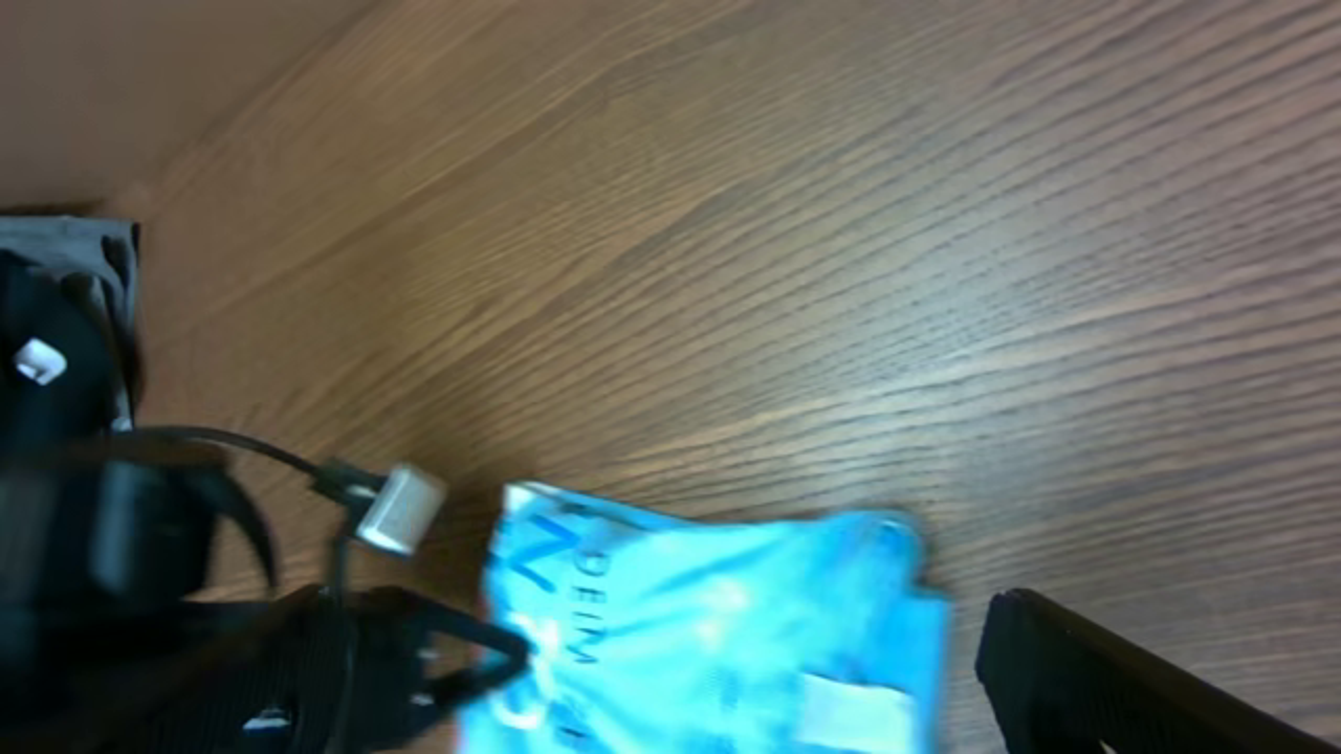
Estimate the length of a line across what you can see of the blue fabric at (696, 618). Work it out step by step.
Real span ≈ 22.5 cm
Edges: (494, 617), (948, 621)
Span in pixels = √((948 − 494)² + (621 − 617)²) = 454 px
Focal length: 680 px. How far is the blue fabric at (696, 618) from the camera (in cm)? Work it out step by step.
Depth = focal length × real span ÷ span in pixels = 680 × 22.5 ÷ 454 = 33.7 cm
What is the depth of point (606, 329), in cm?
38.7
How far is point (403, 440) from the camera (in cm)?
44.8
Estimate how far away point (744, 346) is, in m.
0.350
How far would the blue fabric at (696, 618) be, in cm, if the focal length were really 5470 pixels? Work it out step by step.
Depth = focal length × real span ÷ span in pixels = 5470 × 22.5 ÷ 454 = 271.1 cm
